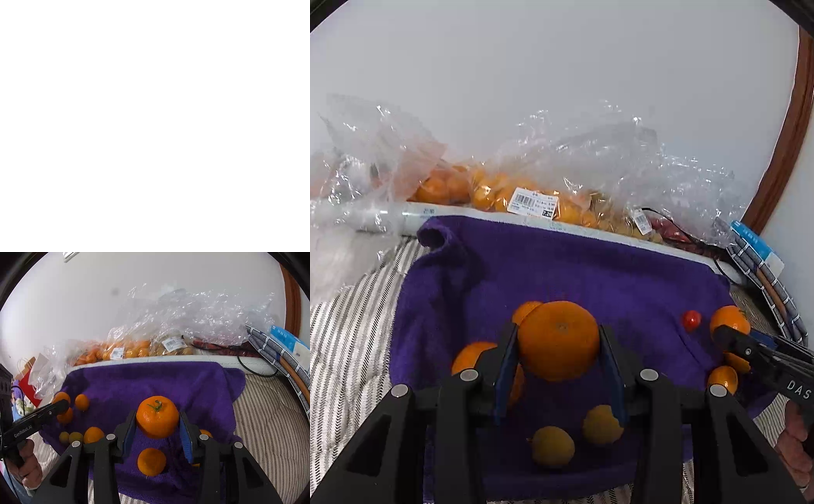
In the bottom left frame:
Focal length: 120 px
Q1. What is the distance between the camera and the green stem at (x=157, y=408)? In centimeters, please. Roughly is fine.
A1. 10 cm

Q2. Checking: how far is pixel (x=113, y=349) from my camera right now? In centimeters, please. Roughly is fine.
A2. 33 cm

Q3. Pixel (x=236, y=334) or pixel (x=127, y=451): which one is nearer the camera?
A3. Pixel (x=127, y=451)

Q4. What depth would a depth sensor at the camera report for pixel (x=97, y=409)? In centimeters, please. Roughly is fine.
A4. 20 cm

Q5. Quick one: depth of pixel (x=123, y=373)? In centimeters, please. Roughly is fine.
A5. 25 cm

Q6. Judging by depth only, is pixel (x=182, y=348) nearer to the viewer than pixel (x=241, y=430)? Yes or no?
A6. No

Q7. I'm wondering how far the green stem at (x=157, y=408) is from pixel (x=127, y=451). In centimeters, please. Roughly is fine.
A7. 5 cm

